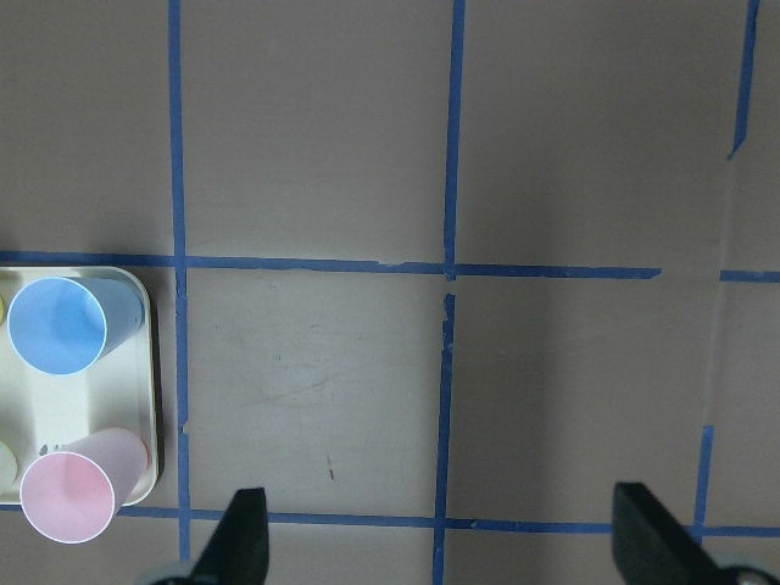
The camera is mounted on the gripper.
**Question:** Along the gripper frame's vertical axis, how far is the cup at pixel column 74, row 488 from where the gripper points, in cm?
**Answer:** down 14.0 cm

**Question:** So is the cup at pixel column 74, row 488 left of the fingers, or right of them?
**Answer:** left

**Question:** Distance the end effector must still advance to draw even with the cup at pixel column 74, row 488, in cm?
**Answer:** 29.8 cm

